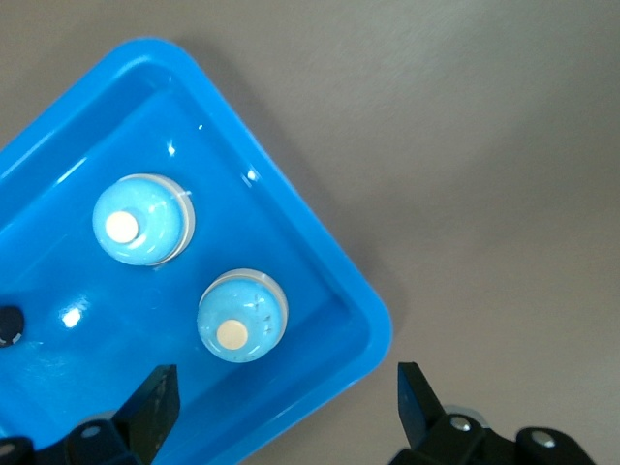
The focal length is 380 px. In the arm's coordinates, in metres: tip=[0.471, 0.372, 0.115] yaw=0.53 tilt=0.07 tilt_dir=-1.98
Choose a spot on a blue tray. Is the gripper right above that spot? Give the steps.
Blue tray: at (145, 113)
Going straight down, the gripper lands at: (304, 289)
Offset right in the picture: about -0.110 m
Offset up in the picture: about 0.129 m
Picture right, in the arm's axes = (cos(yaw), sin(yaw)) = (cos(0.53), sin(0.53)) = (0.863, 0.506)
Picture up, in the arm's axes = (-sin(yaw), cos(yaw)) = (-0.506, 0.863)
Move = offset right * picture right + offset up * picture up = -0.110 * (0.863, 0.506) + 0.129 * (-0.506, 0.863) = (-0.160, 0.056) m
Goal = tip + move = (0.471, 0.372) + (-0.160, 0.056) = (0.311, 0.428) m
Length of the move = sqrt((-0.160)^2 + 0.056^2) = 0.170 m
Lined up (within 0.02 m)? 0.170 >= 0.02, so no
